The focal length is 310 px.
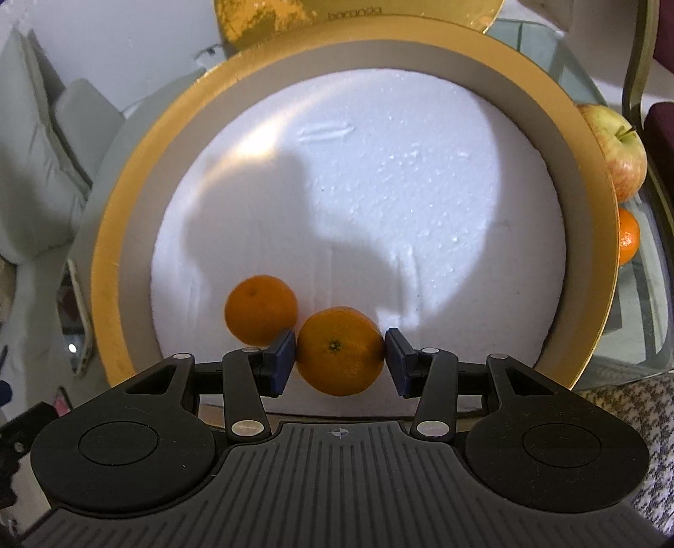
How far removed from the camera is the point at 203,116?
0.920 ft

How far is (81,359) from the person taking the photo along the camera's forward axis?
10.53 inches

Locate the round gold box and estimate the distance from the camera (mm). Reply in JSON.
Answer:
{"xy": [127, 236], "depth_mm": 242}

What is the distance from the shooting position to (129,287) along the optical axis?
0.233 meters

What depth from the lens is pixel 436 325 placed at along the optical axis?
17.6 cm

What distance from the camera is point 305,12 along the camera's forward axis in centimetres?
27.0

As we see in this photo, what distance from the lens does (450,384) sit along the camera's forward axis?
2.98 inches

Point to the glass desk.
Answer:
(632, 337)

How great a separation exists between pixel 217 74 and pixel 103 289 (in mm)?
235

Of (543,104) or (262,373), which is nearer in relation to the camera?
(262,373)

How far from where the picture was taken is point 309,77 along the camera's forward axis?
0.289 metres

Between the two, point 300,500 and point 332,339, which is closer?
point 300,500

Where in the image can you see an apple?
(624, 152)

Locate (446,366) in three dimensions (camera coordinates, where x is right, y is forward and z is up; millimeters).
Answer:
(29, 86, -28)

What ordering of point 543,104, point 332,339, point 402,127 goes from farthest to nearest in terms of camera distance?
point 402,127
point 543,104
point 332,339

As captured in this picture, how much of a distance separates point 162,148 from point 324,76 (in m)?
0.183

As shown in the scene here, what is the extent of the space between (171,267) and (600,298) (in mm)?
314

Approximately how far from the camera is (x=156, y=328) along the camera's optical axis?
0.778 ft

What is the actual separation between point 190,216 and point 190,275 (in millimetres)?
63

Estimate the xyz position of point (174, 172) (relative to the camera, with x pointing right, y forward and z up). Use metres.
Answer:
(-0.180, 0.286, 0.104)
